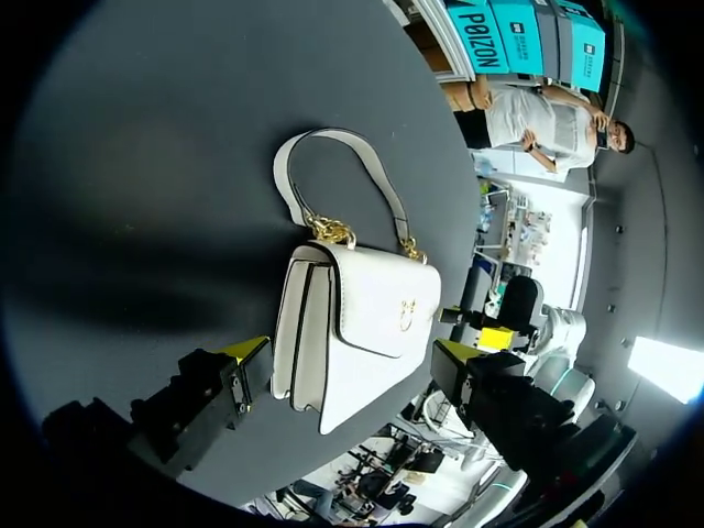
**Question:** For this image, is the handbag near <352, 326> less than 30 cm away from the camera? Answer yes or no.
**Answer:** Yes

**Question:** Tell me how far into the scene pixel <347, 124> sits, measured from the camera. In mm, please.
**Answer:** ~176 mm

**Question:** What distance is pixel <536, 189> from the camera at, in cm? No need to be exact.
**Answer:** ~359 cm

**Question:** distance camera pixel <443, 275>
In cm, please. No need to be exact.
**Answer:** ~48 cm

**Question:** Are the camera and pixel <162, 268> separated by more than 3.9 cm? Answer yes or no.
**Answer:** Yes

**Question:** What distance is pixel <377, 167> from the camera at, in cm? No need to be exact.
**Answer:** ~20 cm

